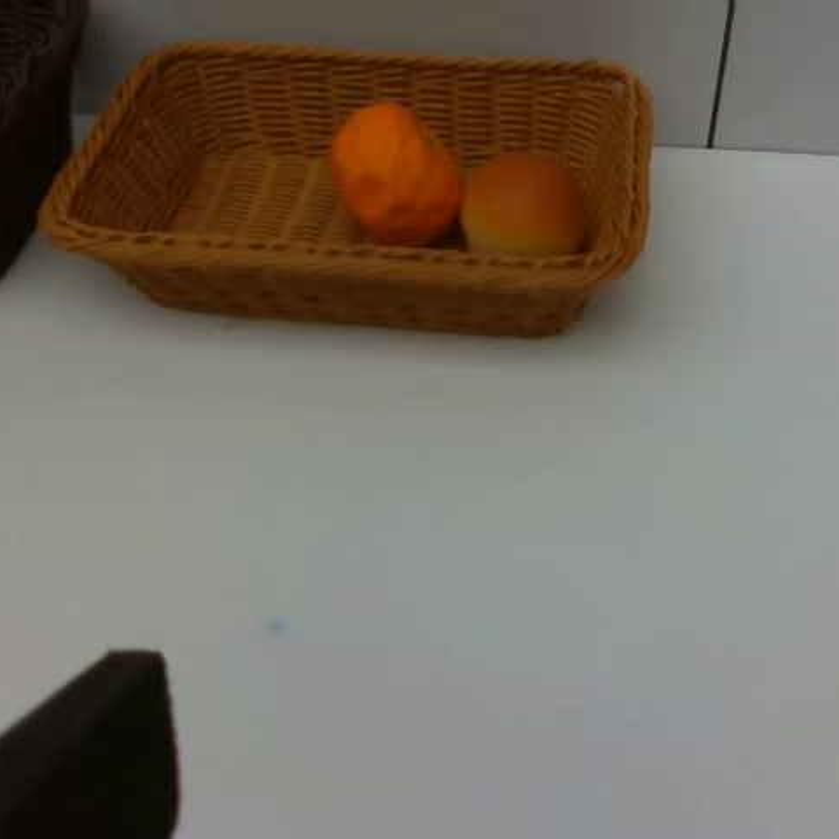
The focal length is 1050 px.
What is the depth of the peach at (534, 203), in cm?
50.8
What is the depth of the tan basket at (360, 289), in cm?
48.9
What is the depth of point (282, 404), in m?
0.474
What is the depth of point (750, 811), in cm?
34.2
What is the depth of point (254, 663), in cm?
38.3
